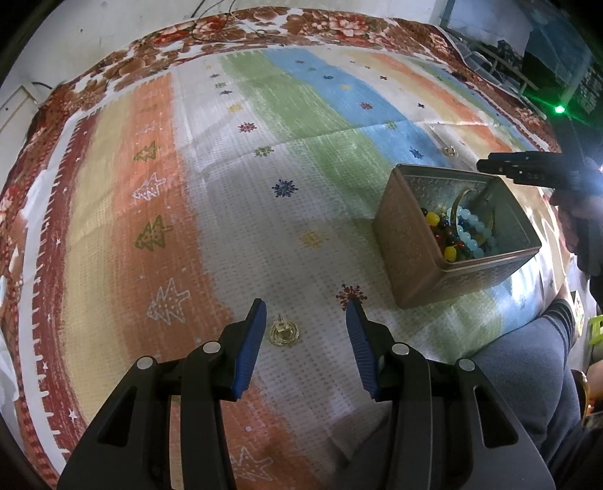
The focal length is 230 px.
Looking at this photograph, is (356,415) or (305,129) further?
(305,129)

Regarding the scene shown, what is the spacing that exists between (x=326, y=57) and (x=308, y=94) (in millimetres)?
259

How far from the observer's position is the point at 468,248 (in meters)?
0.191

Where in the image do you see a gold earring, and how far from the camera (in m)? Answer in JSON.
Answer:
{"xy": [283, 332], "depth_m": 0.156}

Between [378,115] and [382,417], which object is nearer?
[382,417]

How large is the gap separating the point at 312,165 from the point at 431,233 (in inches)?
5.94

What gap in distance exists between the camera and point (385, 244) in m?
0.187

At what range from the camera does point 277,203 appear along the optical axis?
0.207m

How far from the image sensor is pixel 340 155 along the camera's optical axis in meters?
0.247

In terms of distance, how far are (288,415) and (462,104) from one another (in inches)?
28.21

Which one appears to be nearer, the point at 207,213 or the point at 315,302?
the point at 315,302

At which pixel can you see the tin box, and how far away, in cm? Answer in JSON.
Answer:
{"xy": [458, 241], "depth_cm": 19.1}

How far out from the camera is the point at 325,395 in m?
0.135

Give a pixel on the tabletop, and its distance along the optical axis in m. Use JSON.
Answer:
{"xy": [211, 211], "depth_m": 0.197}

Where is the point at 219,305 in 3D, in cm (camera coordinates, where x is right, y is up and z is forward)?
(-6.3, -4.2, 16.0)

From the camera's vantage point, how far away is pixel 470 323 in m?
0.162

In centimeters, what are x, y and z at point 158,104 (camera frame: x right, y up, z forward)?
(-25.7, 25.3, 28.5)

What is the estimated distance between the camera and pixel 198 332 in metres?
0.148

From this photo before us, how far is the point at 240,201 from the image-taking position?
204 mm

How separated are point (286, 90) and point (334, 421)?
0.421 meters
